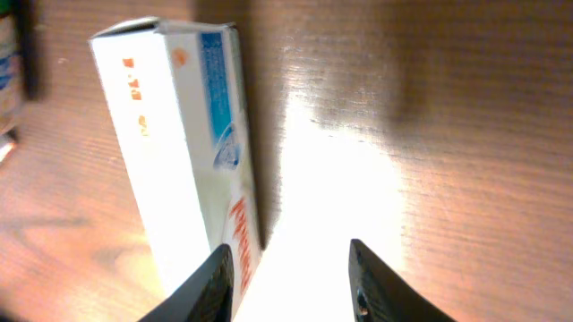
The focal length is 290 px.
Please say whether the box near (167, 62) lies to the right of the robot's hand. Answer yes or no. no
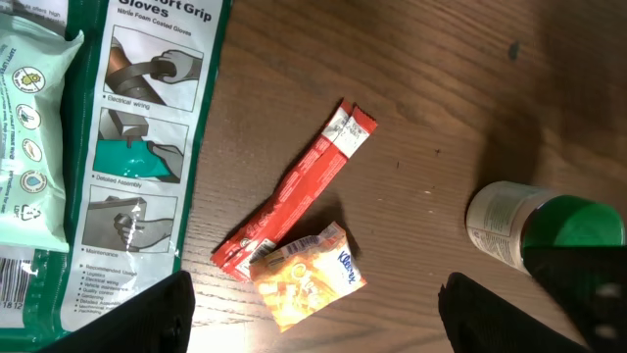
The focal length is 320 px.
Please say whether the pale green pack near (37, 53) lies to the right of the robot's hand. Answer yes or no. no
